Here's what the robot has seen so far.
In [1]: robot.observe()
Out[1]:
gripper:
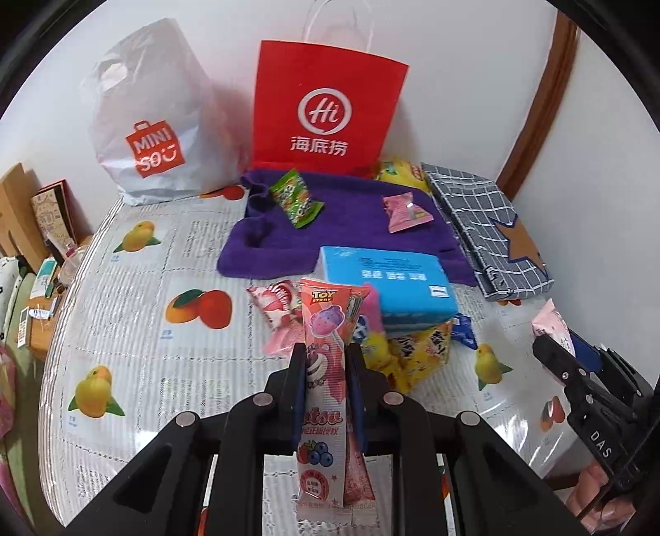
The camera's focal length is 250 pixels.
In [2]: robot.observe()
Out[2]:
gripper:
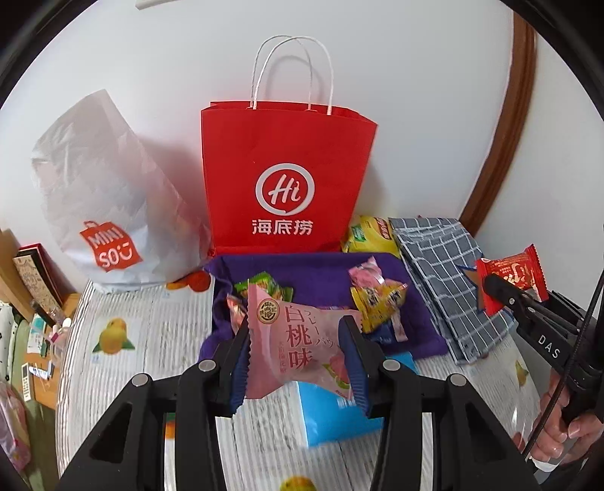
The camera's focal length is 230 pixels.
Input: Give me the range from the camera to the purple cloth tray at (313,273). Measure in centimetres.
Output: It's 41.0 centimetres away.
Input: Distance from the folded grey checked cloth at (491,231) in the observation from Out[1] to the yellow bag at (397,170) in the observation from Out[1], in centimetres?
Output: Roughly 24.3 centimetres.
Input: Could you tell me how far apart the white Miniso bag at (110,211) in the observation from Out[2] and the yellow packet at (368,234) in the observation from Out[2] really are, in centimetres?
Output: Looks like 44.6 centimetres.
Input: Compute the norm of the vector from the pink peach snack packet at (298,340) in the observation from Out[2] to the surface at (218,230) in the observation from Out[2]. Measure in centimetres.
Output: roughly 28.8 centimetres
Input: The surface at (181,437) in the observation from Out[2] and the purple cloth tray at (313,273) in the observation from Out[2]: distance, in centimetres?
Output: I get 37.4 centimetres.
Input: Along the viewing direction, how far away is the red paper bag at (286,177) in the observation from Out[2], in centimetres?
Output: Approximately 30.5 centimetres.
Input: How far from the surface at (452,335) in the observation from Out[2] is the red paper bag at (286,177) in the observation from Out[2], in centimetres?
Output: Roughly 37.2 centimetres in a straight line.
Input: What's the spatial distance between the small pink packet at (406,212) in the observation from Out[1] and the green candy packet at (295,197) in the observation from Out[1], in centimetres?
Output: Just about 18.1 centimetres.
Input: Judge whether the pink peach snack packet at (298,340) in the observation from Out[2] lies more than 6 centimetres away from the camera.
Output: Yes.
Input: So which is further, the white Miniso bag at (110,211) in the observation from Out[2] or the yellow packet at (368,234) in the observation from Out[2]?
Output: The yellow packet is the more distant one.
